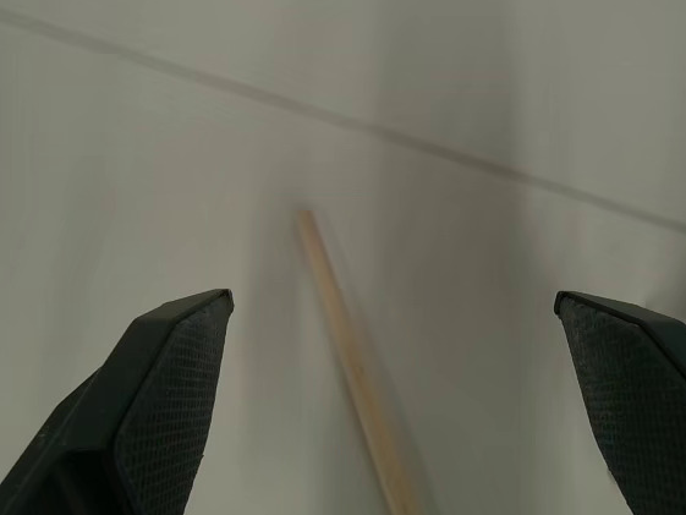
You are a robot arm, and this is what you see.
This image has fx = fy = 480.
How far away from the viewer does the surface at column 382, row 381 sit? Approximately 14.5 cm.
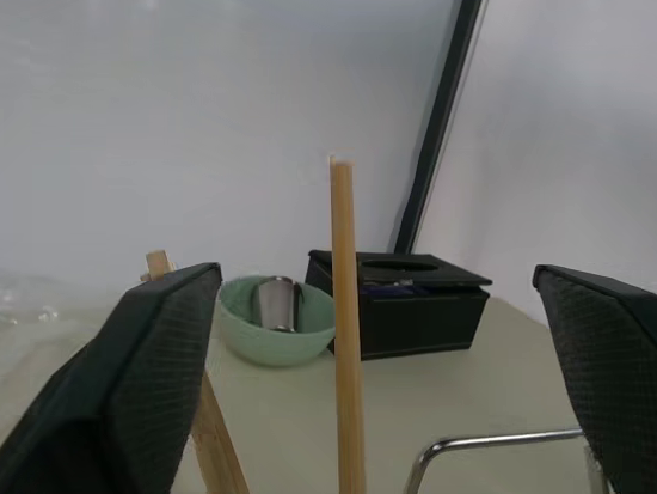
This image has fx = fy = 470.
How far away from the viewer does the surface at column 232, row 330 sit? Approximately 44.4 cm.
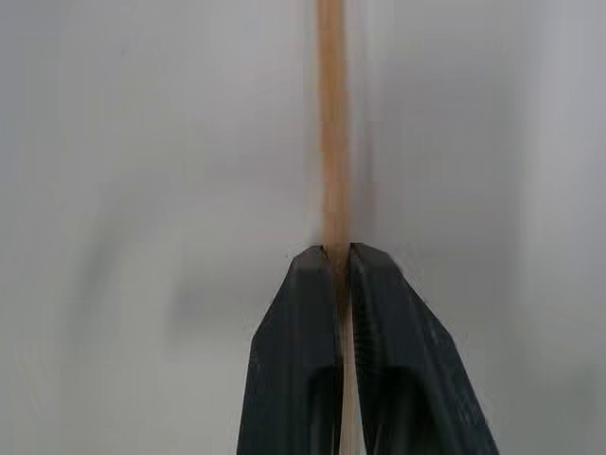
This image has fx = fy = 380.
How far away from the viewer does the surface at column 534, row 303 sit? Approximately 10.3 cm.
